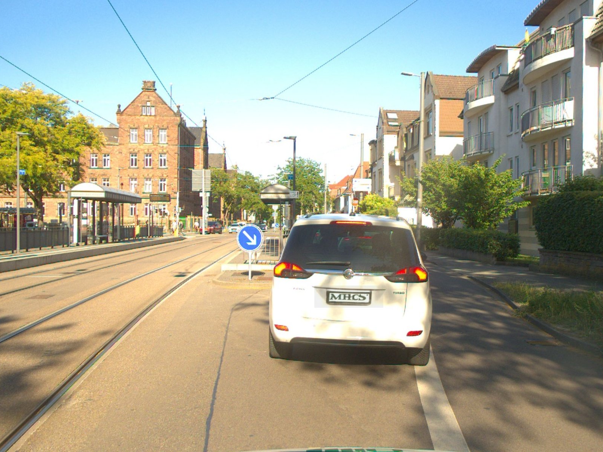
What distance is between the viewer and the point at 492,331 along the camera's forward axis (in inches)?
360

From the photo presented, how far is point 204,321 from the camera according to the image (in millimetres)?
9502

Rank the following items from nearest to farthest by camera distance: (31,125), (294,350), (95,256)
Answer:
1. (294,350)
2. (95,256)
3. (31,125)

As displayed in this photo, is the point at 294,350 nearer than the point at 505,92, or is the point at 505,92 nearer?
the point at 294,350

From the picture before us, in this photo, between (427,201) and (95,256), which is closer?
(95,256)

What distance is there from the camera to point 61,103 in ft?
186

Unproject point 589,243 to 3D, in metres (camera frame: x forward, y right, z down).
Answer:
(16.07, 7.72, 0.46)

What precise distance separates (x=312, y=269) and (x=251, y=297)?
21.5 feet

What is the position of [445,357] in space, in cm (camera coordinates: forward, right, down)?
(624, 149, 130)

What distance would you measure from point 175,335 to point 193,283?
23.1ft

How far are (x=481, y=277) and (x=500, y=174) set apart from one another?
12.0m

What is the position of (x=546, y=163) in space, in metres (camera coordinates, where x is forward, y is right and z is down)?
(28.54, 11.66, -2.82)

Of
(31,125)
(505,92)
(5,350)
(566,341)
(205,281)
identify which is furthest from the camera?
(31,125)

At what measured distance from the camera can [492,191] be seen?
28105mm

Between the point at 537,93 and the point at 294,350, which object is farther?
the point at 537,93

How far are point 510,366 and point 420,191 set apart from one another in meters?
28.2

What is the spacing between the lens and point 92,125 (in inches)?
2328

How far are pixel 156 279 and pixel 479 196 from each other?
16.8m

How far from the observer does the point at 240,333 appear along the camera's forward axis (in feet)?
27.9

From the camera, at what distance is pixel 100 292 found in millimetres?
13660

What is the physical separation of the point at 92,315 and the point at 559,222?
1324 centimetres

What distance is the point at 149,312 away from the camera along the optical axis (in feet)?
34.7

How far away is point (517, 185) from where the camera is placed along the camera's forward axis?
2859 centimetres
